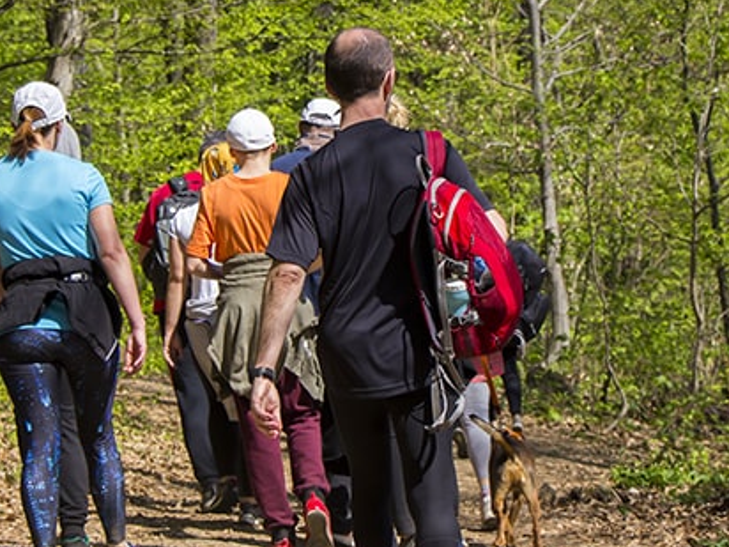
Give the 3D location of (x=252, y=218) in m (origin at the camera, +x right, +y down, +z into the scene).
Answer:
(-0.58, -0.28, 7.88)

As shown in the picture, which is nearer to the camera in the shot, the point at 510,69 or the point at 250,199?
the point at 250,199

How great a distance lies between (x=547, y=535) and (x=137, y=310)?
3.81 m

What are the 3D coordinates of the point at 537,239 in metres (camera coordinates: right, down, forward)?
(2.42, -0.47, 21.68)

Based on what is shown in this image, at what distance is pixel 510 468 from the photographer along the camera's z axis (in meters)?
8.37

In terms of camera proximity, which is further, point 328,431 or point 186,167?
point 186,167

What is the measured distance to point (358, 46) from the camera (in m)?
5.32

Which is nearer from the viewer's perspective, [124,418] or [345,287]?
[345,287]

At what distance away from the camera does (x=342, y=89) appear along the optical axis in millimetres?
5370

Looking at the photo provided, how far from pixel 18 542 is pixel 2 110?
452 inches

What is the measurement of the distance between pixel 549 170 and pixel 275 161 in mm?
11750

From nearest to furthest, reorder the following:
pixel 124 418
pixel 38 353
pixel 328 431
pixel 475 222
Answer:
pixel 475 222 < pixel 38 353 < pixel 328 431 < pixel 124 418

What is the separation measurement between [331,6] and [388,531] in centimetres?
1657

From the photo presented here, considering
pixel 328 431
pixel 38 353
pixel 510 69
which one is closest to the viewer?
pixel 38 353

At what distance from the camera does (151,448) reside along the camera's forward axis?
12904mm

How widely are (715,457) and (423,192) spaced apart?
10241 millimetres

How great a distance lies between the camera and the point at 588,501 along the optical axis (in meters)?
10.7

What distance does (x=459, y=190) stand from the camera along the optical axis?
5132 millimetres

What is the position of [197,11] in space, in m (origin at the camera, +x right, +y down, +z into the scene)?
(-1.81, -2.84, 16.65)

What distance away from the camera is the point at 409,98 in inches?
846

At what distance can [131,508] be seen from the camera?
990 centimetres

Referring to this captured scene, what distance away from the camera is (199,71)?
17.6 meters

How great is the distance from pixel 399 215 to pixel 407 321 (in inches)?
14.1
